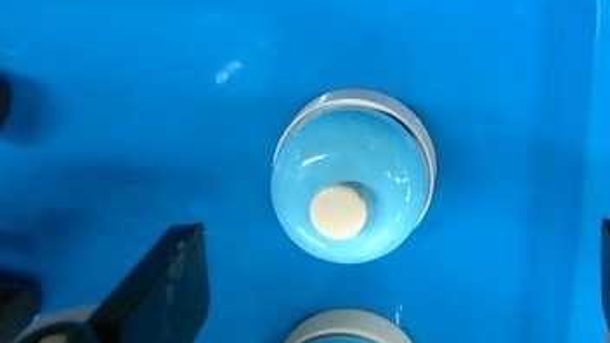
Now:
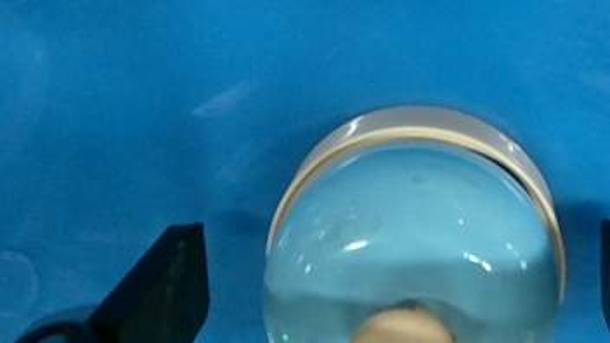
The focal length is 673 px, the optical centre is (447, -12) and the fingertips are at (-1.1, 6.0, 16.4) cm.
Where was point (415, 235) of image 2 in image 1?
[346, 153]
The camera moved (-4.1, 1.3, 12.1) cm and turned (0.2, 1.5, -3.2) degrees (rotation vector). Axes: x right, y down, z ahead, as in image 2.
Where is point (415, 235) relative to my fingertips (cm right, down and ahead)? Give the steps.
Match in image 1: (346, 153)
Lens distortion: small
Without the rotation = (346, 153) rotated by (-0.2, -1.5, 3.2) degrees = (319, 150)
Shift in x = 319 − 415 = -96 px
Pixels from centre = 319 − 447 = -128 px
Depth = (focal length × move right − pixels from centre × move ahead) ÷ shift = (673 × (-4.1) − (-128) × 12.1) ÷ (-96) = (-2759.3 − (-1548.8)) ÷ (-96) = -1210.5 ÷ (-96) = 12.6 cm
Right of the camera = (x − centre x) × depth ÷ focal length = (415 − 447) × 12.6 ÷ 673 = -0.6 cm
Down from the camera = (y − centre y) × depth ÷ focal length = (235 − (-12)) × 12.6 ÷ 673 = 4.6 cm
From the fingertips = (right, down, depth) − fingertips = (-0.6, 4.6, 12.6) − (-1.1, 6.0, 16.4) = (0.5, -1.4, -3.8) cm
If I closed now, would that point be between the fingertips? maybe
